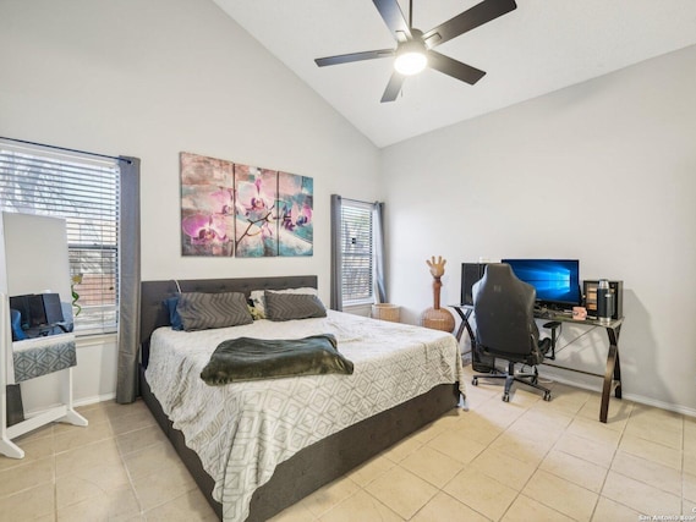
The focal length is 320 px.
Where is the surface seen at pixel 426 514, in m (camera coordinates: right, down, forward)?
(0.40, 1.28, 1.62)

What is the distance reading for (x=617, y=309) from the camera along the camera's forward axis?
279cm

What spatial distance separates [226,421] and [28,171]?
2665 mm

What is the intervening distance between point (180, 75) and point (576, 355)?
491cm

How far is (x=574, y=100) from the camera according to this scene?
319 cm

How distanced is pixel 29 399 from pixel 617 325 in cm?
482

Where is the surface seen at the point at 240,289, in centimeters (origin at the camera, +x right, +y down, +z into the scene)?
(-120, 31, 360)

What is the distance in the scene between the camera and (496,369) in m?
3.61

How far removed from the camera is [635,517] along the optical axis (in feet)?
5.20

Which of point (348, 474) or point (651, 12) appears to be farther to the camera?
point (651, 12)

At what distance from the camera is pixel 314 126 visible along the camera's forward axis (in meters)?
4.30

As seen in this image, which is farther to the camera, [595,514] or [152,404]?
[152,404]

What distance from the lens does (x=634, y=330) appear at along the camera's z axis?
2914mm

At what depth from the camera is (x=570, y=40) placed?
108 inches

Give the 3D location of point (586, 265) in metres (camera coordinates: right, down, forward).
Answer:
(2.36, 0.05, 3.14)

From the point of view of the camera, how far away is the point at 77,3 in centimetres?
270

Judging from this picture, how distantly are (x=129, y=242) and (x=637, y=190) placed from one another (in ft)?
15.1

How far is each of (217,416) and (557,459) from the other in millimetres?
2126

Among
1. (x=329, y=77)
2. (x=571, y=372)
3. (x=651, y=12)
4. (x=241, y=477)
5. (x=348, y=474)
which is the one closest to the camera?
(x=241, y=477)

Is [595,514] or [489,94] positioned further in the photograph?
[489,94]

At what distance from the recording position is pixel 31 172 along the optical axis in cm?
259

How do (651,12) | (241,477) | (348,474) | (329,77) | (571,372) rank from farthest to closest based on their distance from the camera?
(329,77) > (571,372) > (651,12) > (348,474) > (241,477)

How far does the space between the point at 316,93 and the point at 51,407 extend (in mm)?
4326
